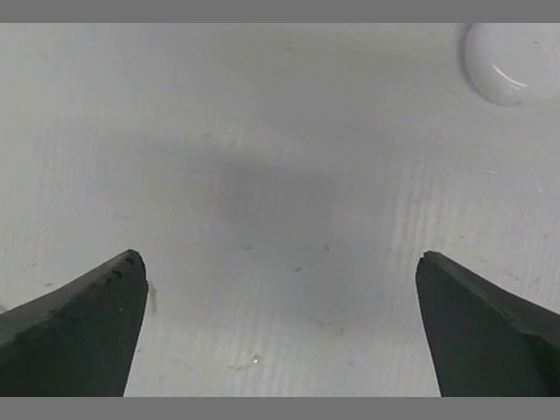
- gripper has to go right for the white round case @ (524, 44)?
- yes
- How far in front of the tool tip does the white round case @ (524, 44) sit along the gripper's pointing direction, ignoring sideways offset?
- About 0.102 metres along the axis.
